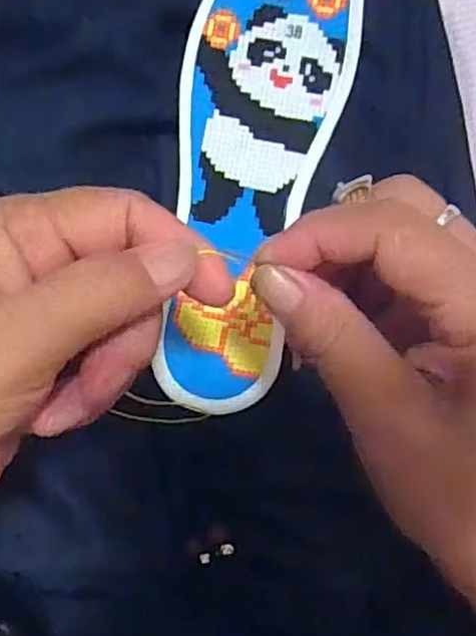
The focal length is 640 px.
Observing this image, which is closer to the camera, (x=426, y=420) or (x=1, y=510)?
(x=426, y=420)

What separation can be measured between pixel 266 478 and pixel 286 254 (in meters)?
0.15

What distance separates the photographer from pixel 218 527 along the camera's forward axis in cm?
29.7

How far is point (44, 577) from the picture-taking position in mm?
270

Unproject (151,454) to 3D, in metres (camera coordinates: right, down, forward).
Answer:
(-0.041, 0.064, 0.301)

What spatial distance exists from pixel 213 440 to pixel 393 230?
168 millimetres

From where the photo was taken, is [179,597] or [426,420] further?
[179,597]

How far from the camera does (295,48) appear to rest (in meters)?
0.28

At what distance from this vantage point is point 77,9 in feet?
0.92

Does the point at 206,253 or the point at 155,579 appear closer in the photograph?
the point at 206,253

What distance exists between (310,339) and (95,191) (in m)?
0.07

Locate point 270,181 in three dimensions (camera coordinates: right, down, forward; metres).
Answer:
(0.014, -0.062, 0.289)

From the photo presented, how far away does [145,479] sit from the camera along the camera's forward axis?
0.977ft

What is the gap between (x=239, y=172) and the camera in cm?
29.0

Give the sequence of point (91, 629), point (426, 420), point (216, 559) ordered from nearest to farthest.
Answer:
1. point (426, 420)
2. point (91, 629)
3. point (216, 559)

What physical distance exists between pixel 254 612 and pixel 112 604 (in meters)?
0.06

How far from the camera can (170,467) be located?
0.30 m

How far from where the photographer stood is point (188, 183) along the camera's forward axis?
29.0cm

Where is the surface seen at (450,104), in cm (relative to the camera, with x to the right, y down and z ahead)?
(12.0, -12.0, 36.2)

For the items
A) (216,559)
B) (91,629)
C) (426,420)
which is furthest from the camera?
(216,559)

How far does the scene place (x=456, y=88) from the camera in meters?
0.37

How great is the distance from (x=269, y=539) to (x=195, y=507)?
3.6cm

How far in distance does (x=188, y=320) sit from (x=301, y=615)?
135 millimetres
